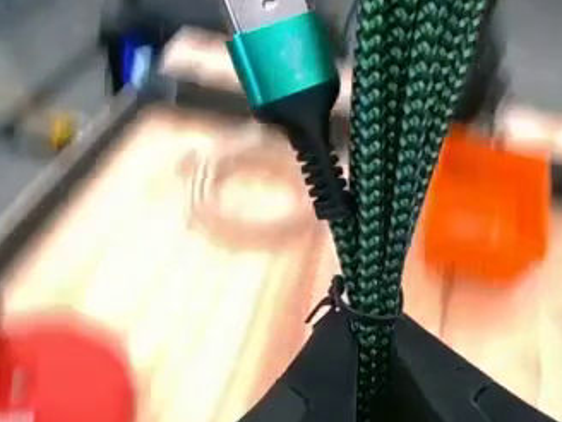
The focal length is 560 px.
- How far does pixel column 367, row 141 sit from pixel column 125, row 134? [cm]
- 62.4 centimeters
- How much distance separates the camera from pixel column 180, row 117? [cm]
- 70.9 centimeters
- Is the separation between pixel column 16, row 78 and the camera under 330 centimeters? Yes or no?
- yes
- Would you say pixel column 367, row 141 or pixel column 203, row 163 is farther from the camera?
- pixel column 203, row 163
